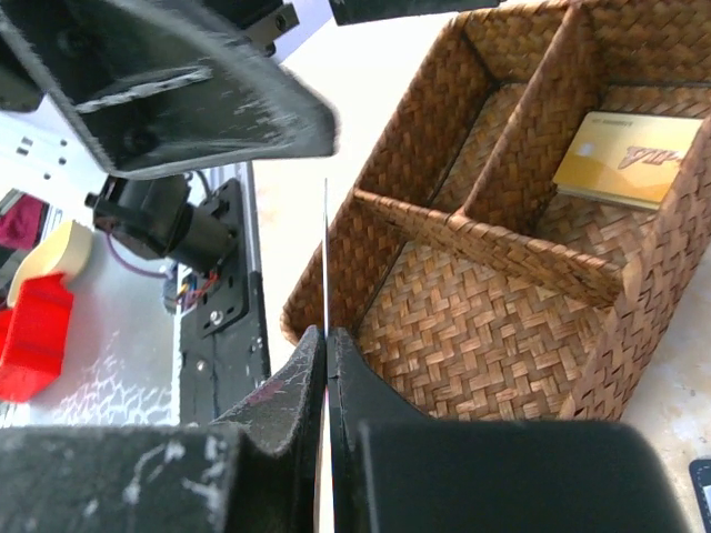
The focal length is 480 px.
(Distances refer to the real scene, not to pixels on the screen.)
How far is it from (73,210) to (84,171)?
0.120 feet

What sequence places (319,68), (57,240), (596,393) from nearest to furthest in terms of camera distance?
1. (596,393)
2. (319,68)
3. (57,240)

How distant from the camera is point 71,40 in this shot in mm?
129

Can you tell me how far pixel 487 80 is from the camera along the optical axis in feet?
1.258

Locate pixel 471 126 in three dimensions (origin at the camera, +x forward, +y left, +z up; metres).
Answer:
(0.392, -0.094, 0.114)

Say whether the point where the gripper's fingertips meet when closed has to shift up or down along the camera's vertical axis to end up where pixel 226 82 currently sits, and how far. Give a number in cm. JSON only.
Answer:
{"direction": "up", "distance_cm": 6.4}

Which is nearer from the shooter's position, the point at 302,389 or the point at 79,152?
the point at 302,389

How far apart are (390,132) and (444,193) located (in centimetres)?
7.3

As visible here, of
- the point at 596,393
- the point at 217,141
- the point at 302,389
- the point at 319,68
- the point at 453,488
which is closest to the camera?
the point at 453,488

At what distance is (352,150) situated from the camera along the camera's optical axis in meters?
0.481

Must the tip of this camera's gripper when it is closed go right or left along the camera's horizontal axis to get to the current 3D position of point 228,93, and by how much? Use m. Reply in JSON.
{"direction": "left", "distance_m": 0.023}

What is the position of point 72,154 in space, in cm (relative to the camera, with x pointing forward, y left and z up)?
(40.8, 24.6, 9.7)

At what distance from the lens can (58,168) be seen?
40.2cm

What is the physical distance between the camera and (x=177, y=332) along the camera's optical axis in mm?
528

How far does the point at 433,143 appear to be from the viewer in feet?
1.220

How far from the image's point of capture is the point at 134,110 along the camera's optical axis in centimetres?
14.3

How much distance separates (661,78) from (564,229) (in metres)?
0.112

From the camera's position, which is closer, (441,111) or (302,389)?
(302,389)

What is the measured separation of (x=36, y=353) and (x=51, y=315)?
66 mm

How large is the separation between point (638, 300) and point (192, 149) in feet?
0.618

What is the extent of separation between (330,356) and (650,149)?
262 mm

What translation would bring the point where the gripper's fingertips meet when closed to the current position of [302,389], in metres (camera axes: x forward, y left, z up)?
(-0.056, 0.002, -0.002)

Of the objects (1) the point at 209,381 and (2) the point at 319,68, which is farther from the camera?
(2) the point at 319,68

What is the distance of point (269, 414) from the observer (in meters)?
0.080

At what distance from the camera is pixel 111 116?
140 mm

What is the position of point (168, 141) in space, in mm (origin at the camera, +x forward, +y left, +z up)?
(145, 57, 38)

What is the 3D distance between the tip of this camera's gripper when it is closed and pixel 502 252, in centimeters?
15.4
